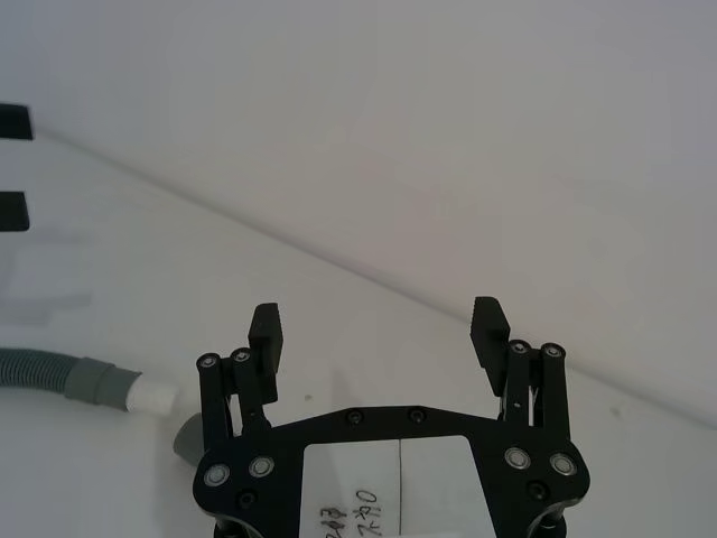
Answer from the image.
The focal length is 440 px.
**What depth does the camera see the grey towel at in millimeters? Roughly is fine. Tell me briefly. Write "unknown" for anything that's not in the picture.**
unknown

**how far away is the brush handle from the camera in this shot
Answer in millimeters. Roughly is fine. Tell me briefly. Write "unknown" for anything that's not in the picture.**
unknown

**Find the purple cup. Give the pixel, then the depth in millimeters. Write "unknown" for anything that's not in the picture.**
unknown

